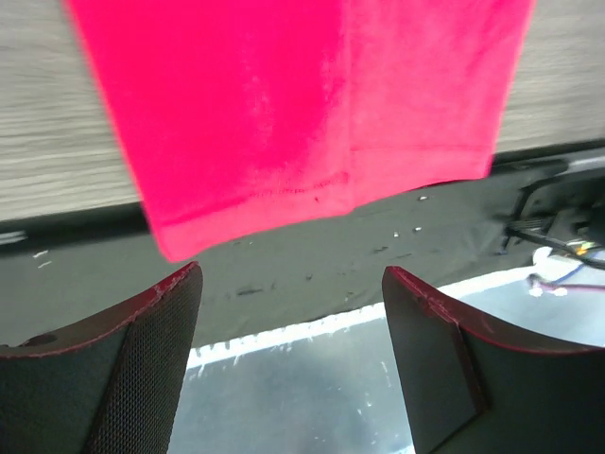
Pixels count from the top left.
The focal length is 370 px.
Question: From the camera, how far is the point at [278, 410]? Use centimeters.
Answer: 35.9 centimeters

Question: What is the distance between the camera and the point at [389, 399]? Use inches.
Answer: 16.6 inches

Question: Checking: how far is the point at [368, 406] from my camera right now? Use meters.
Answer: 0.415 meters

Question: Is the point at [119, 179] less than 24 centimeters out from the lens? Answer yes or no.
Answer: yes

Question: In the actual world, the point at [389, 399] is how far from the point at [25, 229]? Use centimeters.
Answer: 39.0 centimeters

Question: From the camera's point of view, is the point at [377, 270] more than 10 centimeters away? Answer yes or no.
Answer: yes

